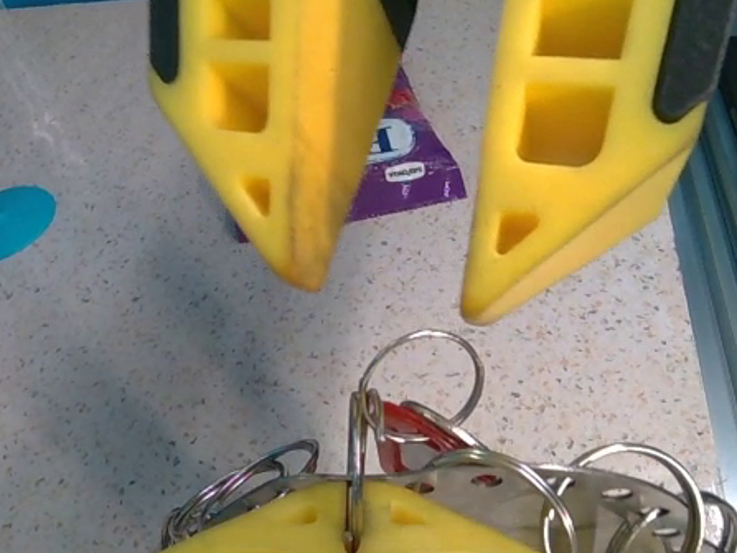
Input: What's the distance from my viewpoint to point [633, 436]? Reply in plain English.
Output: Somewhere near 0.267 m.
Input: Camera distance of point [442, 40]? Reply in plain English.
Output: It's about 0.504 m away.
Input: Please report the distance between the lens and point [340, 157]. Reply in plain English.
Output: The camera is 0.102 m from point [340, 157].
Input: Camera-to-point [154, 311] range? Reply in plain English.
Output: Around 0.350 m.
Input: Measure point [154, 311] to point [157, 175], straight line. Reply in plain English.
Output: Approximately 0.125 m.
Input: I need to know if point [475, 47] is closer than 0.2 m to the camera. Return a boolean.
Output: false
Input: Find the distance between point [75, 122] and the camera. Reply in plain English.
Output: Estimated at 0.498 m.
